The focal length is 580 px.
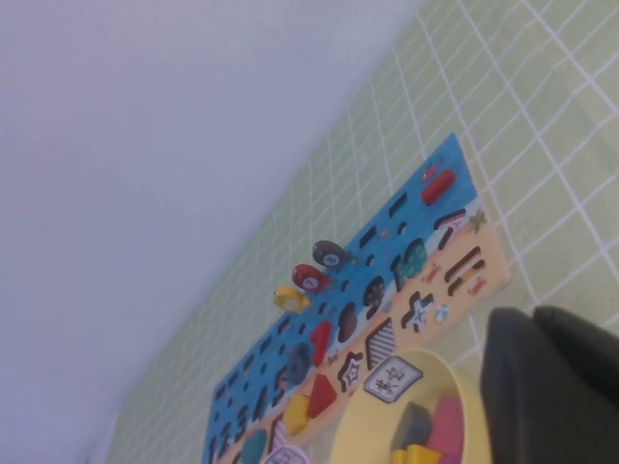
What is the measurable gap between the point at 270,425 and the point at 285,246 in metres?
0.259

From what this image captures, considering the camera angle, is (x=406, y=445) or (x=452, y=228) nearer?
(x=406, y=445)

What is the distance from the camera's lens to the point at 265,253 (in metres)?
0.831

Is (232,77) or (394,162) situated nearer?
(394,162)

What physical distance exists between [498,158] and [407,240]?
4.00 inches

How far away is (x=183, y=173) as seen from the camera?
33.74 inches

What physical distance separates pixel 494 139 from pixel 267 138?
432 mm

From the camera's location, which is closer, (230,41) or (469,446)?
(469,446)

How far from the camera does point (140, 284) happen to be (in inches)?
38.32

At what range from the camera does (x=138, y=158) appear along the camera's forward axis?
0.842m

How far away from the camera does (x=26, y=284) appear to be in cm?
95.6

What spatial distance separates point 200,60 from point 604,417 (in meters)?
0.757

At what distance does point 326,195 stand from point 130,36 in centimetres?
32.6

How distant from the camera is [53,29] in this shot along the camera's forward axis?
0.747 meters

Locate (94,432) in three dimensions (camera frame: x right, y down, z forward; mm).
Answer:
(-414, 388, 1176)

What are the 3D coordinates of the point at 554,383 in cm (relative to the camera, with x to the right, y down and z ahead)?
(3.6, 2.1, 8.4)

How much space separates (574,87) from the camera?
39.3cm

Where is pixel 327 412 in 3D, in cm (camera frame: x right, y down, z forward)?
(2.1, 14.5, 48.9)

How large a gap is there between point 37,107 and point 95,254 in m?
0.245

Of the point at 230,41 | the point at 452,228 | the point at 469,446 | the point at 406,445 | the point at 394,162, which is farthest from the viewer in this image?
the point at 230,41

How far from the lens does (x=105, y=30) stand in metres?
0.748

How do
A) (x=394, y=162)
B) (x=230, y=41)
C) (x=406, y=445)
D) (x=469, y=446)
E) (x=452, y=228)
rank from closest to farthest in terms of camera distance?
(x=469, y=446), (x=406, y=445), (x=452, y=228), (x=394, y=162), (x=230, y=41)

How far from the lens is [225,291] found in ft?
3.026
